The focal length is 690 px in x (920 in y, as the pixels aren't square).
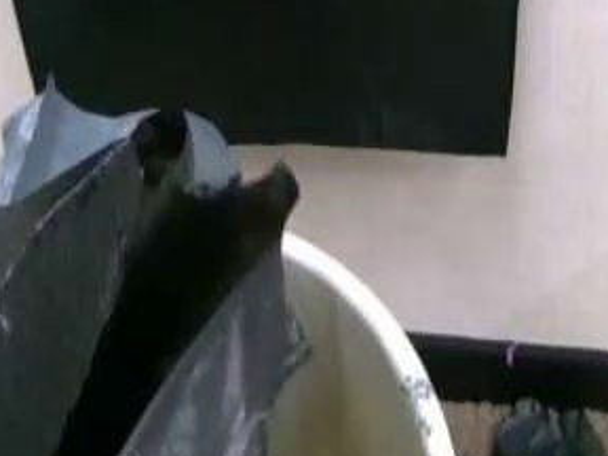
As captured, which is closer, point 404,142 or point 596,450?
point 404,142

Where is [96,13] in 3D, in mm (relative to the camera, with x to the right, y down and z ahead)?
(-125, -98, 420)

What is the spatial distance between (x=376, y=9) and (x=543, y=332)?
9.75 inches

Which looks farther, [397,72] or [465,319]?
[465,319]

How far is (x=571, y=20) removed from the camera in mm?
385

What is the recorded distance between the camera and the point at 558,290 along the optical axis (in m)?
0.490

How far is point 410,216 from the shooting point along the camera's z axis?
0.487 metres

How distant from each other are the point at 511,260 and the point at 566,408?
0.450 feet

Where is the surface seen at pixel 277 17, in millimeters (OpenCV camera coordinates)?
(-15, -93, 400)

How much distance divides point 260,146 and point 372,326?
204 mm

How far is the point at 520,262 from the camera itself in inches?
19.10

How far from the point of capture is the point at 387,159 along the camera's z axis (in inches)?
18.48

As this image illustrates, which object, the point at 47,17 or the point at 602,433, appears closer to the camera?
the point at 47,17

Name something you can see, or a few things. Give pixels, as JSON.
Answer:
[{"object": "bag", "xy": [91, 296]}]

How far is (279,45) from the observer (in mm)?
407

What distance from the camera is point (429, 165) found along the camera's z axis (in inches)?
18.24

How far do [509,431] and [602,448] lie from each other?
7.3cm

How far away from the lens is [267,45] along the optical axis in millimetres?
409
